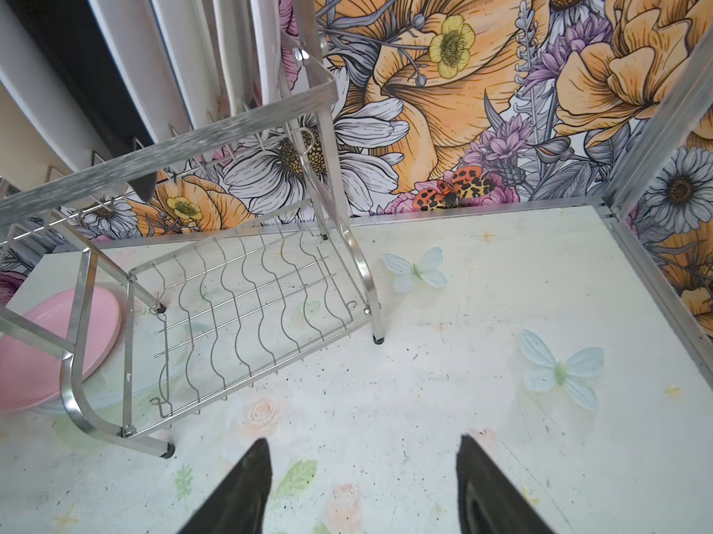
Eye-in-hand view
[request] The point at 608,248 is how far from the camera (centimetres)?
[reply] 48.4
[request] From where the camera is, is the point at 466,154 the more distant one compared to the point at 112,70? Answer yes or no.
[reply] Yes
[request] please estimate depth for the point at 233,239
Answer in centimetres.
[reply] 60.9
